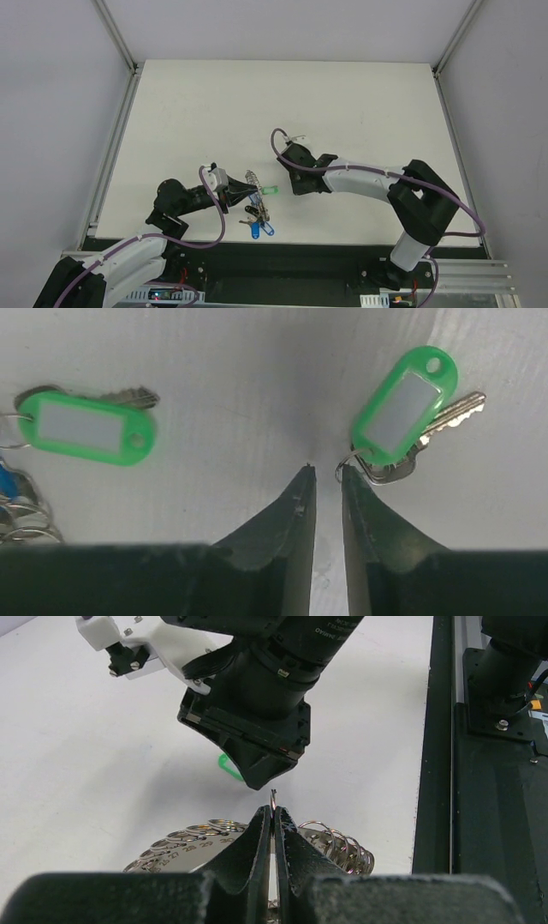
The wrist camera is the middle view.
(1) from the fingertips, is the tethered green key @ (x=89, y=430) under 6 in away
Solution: yep
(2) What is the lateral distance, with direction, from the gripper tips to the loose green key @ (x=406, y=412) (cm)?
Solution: Relative to the jaws, the side-to-side position of the loose green key @ (x=406, y=412) is 2.9 cm to the right.
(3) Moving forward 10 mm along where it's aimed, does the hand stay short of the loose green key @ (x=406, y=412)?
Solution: yep
